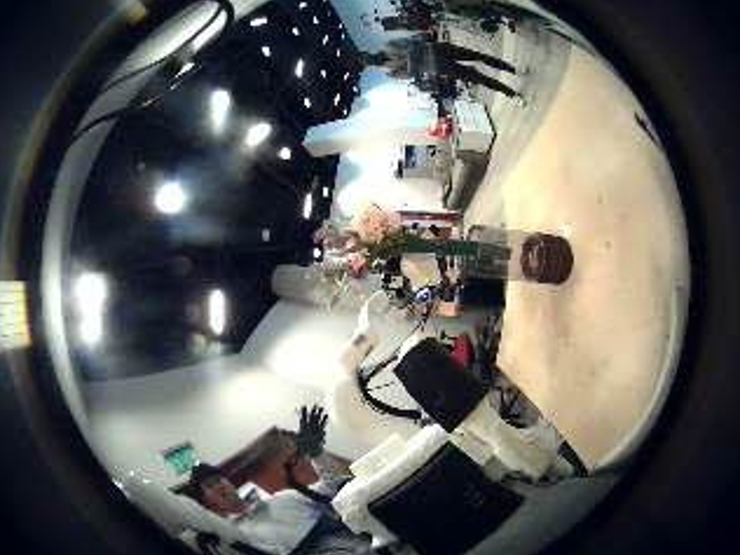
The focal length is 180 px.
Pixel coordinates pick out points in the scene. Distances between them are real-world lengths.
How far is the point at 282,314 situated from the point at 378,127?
4.353 meters

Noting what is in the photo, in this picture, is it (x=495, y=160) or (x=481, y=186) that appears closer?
(x=495, y=160)

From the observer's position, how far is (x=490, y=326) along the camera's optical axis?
202.7cm

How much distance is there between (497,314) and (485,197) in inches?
72.32

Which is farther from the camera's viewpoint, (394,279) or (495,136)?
(495,136)

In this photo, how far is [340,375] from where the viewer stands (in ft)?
1.527

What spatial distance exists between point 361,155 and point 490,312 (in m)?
5.498

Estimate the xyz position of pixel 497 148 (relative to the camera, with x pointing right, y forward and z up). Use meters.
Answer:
(1.789, 1.742, 1.770)

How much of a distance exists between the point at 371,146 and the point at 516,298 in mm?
4463

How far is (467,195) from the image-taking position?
10.403 feet

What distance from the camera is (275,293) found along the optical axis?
3.205 meters

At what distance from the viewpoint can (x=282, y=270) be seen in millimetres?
3123

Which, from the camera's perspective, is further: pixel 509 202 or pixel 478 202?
pixel 478 202

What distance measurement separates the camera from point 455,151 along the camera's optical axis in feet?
7.189

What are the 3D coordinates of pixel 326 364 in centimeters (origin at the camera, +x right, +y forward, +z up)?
(-56.9, 217.6, -115.6)

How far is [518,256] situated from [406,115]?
14.441 feet

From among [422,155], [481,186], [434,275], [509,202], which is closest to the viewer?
[434,275]

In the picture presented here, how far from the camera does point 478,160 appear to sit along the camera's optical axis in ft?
7.293

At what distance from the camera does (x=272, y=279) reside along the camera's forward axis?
10.220 ft

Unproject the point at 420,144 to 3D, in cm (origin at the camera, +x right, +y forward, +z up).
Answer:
(114.5, 326.4, 296.7)

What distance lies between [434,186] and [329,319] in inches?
162.21

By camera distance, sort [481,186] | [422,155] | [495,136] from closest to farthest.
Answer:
[495,136] < [481,186] < [422,155]

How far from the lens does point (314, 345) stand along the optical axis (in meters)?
2.433
